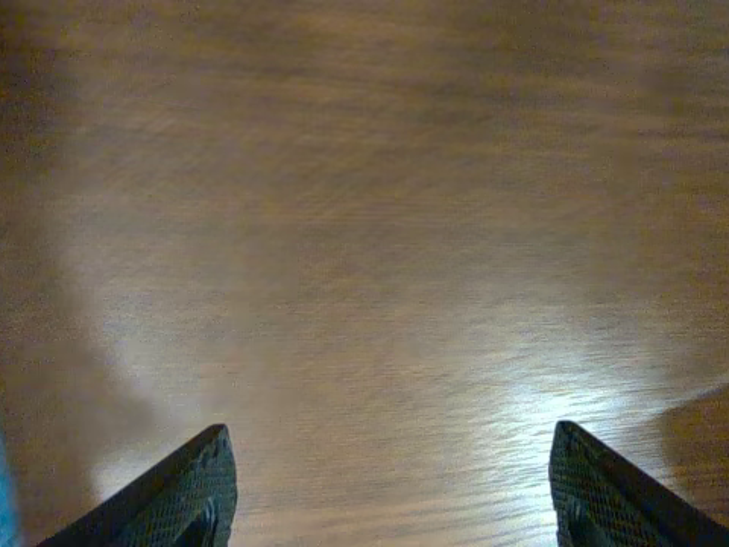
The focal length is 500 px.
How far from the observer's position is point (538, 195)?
157mm

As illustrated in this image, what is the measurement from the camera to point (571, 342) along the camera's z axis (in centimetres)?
17.6

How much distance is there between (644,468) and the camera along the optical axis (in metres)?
0.200

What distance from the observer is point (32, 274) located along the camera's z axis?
15.5 centimetres

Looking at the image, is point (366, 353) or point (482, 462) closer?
point (366, 353)

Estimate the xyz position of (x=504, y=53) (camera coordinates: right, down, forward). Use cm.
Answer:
(4.1, -6.4, 14.2)

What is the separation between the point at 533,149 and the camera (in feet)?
0.497

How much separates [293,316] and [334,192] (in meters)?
0.044

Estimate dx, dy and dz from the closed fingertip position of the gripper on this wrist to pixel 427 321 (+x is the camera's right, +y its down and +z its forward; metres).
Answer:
(0.017, -0.017, 0.074)

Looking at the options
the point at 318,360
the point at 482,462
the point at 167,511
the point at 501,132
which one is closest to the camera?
the point at 167,511

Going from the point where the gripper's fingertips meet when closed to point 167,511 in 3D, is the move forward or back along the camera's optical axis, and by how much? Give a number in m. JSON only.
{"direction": "back", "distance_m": 0.025}

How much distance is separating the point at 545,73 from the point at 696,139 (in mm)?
57

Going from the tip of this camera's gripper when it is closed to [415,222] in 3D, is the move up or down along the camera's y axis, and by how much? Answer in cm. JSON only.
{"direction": "up", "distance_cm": 5.0}

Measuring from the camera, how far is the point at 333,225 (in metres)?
0.156

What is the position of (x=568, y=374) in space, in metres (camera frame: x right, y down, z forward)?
(0.077, 0.038, 0.181)

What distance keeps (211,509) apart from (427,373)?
0.338 ft

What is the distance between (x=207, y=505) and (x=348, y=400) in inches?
3.82

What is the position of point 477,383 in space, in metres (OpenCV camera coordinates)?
(0.042, 0.041, 0.179)

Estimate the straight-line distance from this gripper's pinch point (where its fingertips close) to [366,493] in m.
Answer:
0.111

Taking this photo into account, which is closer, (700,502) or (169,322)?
(169,322)

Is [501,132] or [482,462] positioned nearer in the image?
[501,132]

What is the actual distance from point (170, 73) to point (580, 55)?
11.8 centimetres

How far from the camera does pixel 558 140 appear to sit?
151 mm

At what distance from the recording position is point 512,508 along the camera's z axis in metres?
0.202

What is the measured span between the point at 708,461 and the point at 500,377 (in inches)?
4.32

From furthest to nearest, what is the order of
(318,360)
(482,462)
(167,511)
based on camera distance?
(482,462), (318,360), (167,511)

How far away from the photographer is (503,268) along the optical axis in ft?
0.540
